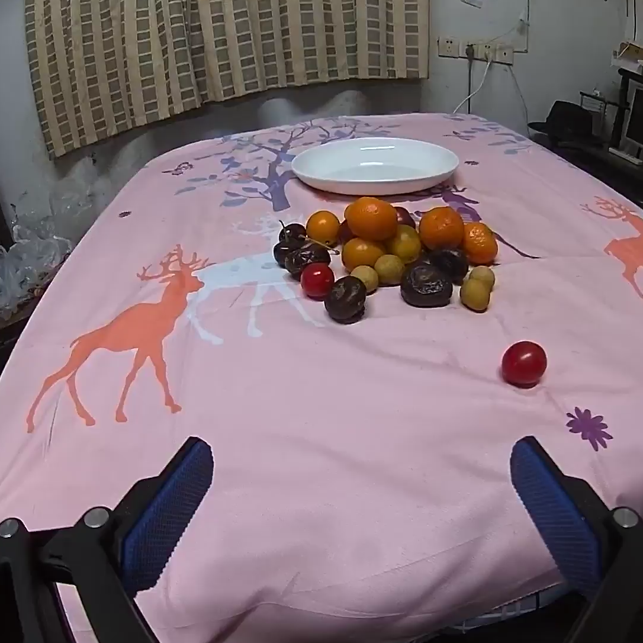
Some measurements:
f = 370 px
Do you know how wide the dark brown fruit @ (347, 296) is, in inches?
approximately 1.3 in
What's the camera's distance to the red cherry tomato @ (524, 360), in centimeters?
approximately 22.5 cm
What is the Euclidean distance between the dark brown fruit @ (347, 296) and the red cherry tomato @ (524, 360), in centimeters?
approximately 14.0 cm
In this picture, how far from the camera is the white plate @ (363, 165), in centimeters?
approximately 55.4 cm
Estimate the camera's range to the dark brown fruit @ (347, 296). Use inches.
approximately 11.1 in
